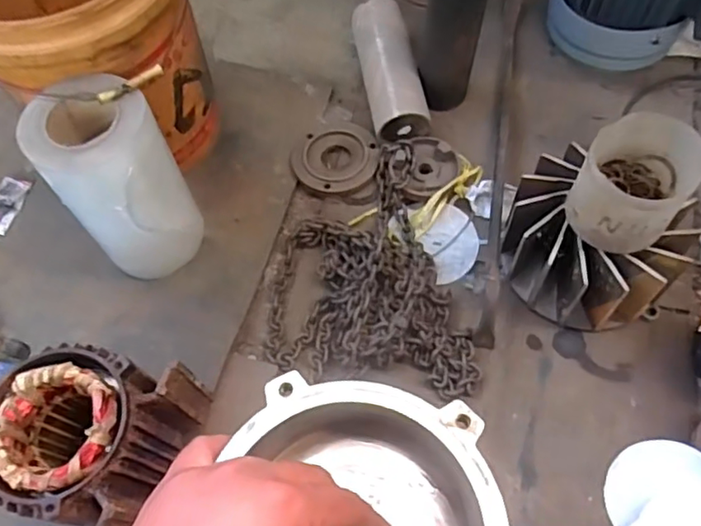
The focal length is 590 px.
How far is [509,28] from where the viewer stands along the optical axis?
1.020m

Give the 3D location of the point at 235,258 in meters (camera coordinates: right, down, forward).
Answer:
(-0.164, -0.006, 0.843)

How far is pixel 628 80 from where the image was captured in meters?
0.969

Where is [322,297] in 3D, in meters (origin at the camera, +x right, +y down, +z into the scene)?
(-0.037, 0.046, 0.803)

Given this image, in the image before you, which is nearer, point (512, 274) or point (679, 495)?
point (679, 495)

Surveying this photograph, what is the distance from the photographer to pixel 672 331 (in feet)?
2.549

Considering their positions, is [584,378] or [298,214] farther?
[298,214]

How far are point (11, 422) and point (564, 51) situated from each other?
37.93 inches

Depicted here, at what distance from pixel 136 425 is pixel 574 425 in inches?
19.93

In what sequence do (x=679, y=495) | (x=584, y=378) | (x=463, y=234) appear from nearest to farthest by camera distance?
(x=679, y=495)
(x=584, y=378)
(x=463, y=234)

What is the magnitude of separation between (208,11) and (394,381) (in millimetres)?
780

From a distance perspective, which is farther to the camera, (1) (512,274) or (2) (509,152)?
(2) (509,152)

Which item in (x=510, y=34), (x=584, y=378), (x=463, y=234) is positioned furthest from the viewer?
(x=510, y=34)

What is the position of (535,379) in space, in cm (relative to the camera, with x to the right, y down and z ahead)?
(23.5, 14.8, 74.9)

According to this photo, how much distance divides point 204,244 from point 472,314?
1.290 ft

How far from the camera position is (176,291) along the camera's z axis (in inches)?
32.48

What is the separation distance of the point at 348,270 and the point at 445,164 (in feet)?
0.747

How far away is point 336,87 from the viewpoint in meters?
0.997

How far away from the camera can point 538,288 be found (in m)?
0.773

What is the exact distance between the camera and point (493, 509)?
299mm

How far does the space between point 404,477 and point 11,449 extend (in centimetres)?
39.5

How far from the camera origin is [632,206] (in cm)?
61.8

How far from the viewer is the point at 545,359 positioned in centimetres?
75.9
